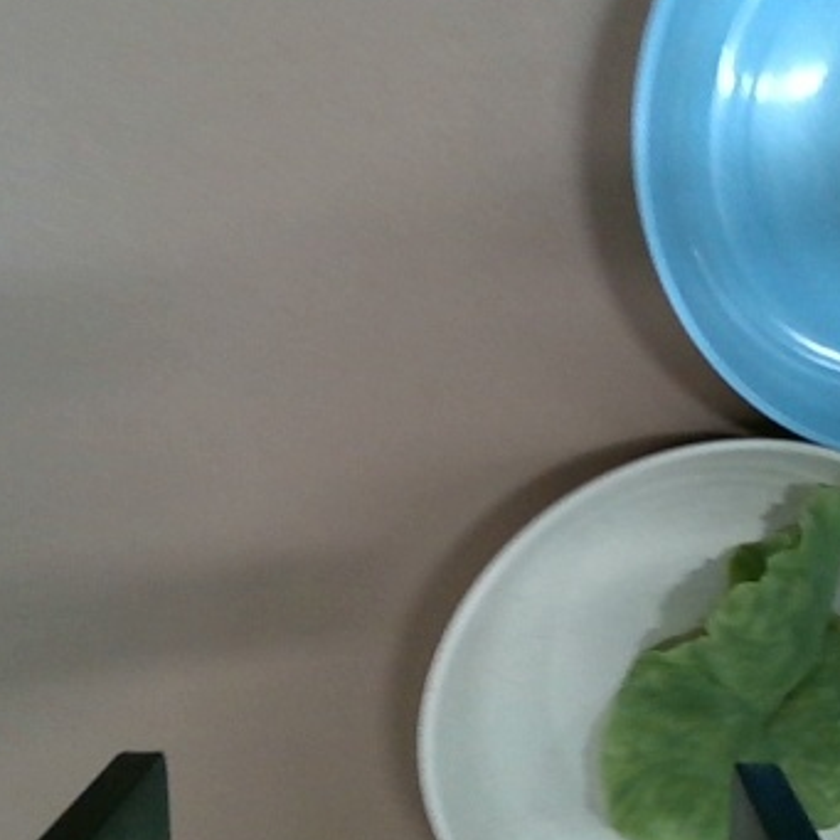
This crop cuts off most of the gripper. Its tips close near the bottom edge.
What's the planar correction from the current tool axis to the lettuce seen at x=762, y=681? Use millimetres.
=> Right by 90 millimetres / down by 25 millimetres
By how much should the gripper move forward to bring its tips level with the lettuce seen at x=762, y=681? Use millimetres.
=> ~138 millimetres
